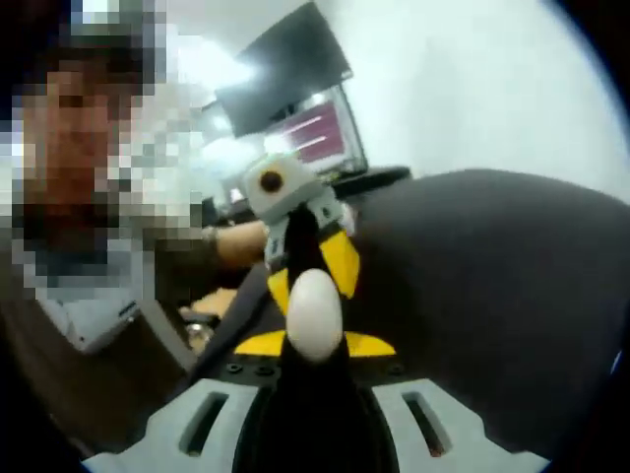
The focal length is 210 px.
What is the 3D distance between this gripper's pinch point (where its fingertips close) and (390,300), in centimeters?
4.6

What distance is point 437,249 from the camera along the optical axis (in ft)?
0.589

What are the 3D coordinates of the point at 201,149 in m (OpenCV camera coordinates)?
(-1.556, -1.211, 2.366)

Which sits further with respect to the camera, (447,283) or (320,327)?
(447,283)

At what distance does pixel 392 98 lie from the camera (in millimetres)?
990

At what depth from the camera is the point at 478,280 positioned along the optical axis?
0.116 meters

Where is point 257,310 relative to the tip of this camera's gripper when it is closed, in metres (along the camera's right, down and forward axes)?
(-0.065, 0.012, 0.052)

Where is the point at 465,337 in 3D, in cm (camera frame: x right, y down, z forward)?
(8.2, 5.4, 8.2)

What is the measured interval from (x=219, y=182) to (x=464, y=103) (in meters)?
2.723

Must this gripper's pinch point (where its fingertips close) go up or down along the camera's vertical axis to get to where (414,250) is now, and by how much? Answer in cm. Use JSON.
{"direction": "up", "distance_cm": 4.2}

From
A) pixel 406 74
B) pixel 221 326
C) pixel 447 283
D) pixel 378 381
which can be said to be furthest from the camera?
pixel 406 74

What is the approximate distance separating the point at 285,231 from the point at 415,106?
103.9cm

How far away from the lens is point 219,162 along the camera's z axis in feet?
7.994

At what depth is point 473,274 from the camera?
0.409 feet

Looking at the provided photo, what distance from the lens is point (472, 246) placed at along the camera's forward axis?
15.8 centimetres

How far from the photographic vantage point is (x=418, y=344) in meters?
0.094

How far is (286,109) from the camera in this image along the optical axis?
2.317 ft

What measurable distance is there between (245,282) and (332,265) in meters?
0.159

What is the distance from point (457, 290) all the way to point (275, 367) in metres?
0.127

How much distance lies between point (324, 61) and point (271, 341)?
0.725 metres

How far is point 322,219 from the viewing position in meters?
0.182

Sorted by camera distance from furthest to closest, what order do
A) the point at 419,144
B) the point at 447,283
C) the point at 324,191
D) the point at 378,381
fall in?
the point at 419,144
the point at 324,191
the point at 447,283
the point at 378,381

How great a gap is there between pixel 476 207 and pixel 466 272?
179 millimetres

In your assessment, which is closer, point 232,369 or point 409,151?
point 232,369

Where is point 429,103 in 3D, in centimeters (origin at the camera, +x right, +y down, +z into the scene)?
(51.6, -60.2, 69.1)

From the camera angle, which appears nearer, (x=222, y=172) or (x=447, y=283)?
(x=447, y=283)

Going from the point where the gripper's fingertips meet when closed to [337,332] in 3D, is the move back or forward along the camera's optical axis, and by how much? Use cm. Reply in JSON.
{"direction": "back", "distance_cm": 3.7}
